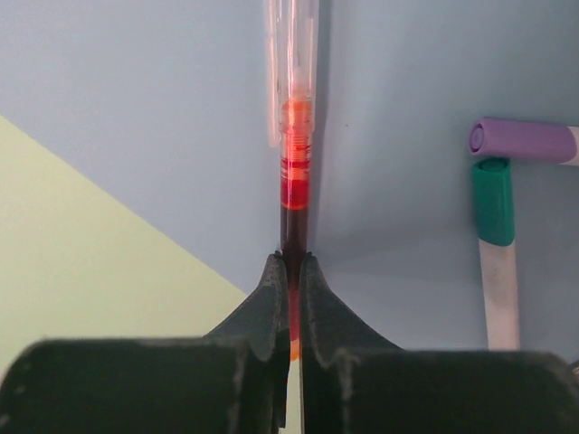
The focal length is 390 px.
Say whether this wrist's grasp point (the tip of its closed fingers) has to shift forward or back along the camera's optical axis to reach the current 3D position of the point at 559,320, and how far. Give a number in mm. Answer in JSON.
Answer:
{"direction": "forward", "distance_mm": 23}

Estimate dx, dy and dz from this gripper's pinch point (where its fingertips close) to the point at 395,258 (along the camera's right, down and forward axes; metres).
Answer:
(0.040, -0.001, 0.004)

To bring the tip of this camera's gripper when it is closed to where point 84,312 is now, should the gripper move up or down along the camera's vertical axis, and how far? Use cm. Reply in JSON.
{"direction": "down", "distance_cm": 2.5}

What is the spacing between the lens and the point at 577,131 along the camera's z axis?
12.3cm

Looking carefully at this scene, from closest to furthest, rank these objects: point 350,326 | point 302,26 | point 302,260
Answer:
point 350,326 < point 302,26 < point 302,260

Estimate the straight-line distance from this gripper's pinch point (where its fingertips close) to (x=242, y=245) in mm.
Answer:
21

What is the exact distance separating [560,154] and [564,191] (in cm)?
2.2

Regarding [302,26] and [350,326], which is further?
[302,26]

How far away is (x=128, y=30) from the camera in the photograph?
0.363ft

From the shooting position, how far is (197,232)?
14.8cm

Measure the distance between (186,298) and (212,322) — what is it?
17 mm

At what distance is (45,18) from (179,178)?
0.191 ft

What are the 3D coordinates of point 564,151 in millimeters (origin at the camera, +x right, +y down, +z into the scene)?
(89, -21, 123)

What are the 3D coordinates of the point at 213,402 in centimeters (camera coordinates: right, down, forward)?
(-0.6, 1.4, 3.0)

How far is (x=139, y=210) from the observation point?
14.3 centimetres

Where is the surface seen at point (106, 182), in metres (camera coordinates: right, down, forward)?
(-0.064, -0.012, 0.137)

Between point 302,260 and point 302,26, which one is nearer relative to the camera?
point 302,26

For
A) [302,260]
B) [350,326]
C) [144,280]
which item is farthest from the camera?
[144,280]

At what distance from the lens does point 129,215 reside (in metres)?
0.14

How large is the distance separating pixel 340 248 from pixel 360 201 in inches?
0.86

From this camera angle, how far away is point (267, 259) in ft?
0.47

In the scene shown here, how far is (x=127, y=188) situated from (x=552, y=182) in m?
0.15

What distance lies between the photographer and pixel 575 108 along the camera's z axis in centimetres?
12.3

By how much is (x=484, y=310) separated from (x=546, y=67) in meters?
0.10

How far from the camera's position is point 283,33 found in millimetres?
111

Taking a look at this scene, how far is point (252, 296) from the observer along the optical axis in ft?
0.33
